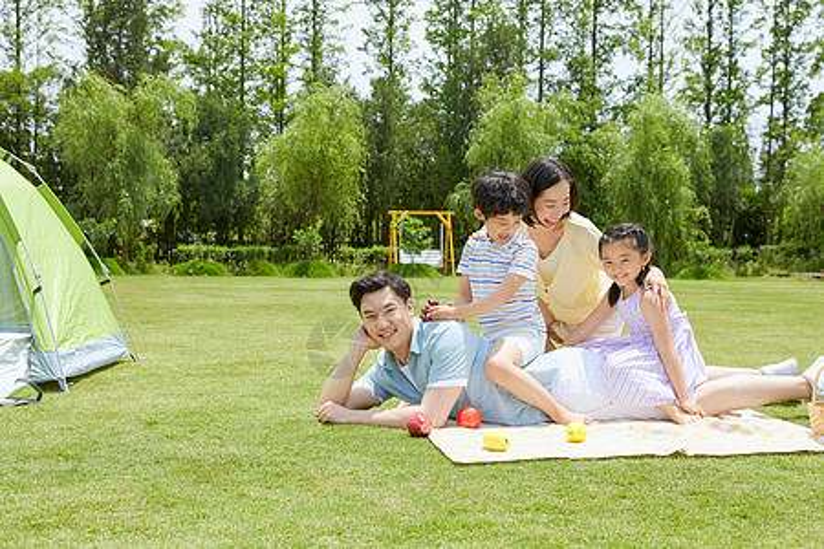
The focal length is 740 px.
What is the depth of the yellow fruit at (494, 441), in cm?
336.1
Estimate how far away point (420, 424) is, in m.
3.654
